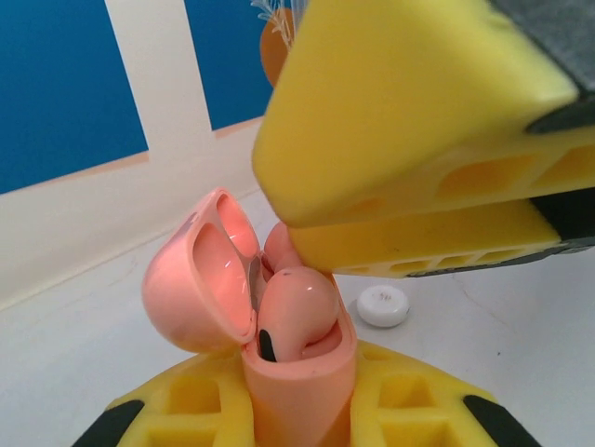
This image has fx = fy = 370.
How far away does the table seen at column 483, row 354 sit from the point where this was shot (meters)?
Around 0.301 meters
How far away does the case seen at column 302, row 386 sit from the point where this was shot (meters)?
Around 0.057 meters
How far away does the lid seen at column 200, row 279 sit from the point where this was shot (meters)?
Around 0.056 meters
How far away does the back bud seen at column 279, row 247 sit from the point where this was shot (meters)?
Around 0.088 meters
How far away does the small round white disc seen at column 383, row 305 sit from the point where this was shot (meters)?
Around 0.341 meters
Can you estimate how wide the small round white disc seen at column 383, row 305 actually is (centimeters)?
Around 4.9 centimeters
